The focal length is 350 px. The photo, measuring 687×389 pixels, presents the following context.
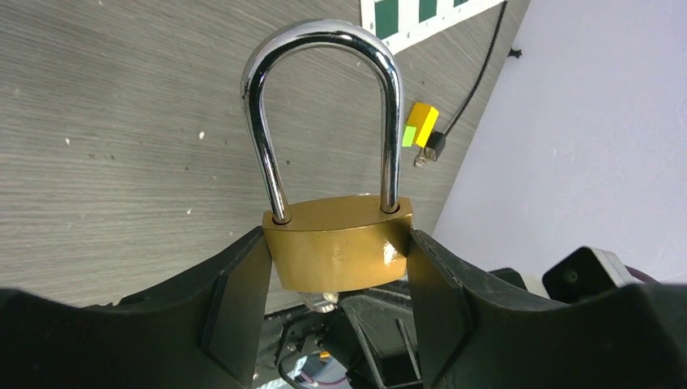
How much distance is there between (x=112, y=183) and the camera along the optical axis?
22.6 cm

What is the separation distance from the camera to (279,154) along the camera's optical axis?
1.052ft

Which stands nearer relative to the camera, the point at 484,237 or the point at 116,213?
the point at 116,213

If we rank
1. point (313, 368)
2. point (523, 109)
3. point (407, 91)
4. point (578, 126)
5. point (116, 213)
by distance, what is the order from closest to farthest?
point (116, 213)
point (407, 91)
point (313, 368)
point (578, 126)
point (523, 109)

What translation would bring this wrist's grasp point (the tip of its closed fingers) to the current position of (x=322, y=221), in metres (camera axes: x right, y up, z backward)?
(-0.005, 0.008, 0.017)

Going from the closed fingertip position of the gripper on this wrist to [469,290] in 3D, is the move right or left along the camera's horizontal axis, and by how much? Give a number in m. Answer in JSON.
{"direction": "right", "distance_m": 0.032}

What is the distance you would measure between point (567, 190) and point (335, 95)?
474 millimetres

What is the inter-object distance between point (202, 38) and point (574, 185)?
2.001ft

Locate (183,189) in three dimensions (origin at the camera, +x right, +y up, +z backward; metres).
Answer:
(-0.121, 0.005, -0.264)

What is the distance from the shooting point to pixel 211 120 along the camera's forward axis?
0.848ft

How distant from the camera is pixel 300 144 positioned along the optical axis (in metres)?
0.335

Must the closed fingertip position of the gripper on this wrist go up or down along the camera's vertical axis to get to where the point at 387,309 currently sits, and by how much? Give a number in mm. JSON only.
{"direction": "down", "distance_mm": 39}

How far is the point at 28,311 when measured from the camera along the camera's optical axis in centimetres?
3.5

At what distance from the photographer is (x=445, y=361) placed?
0.274 ft

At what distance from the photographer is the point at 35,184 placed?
7.73 inches

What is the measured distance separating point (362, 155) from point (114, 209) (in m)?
0.259

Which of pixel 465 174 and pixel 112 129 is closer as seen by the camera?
pixel 112 129

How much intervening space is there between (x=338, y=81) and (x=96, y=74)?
0.200 m

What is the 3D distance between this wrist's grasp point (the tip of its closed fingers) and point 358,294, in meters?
0.036

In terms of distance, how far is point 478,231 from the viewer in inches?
26.85

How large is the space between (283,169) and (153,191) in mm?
117

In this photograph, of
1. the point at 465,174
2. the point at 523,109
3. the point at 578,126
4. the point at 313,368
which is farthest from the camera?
the point at 465,174

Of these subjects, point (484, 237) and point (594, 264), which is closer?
point (594, 264)

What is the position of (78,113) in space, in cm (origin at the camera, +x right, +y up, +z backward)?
(-15.2, 4.7, -19.8)

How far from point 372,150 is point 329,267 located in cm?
30.7

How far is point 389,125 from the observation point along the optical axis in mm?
113

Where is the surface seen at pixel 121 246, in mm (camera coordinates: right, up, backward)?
(-158, -36, -246)
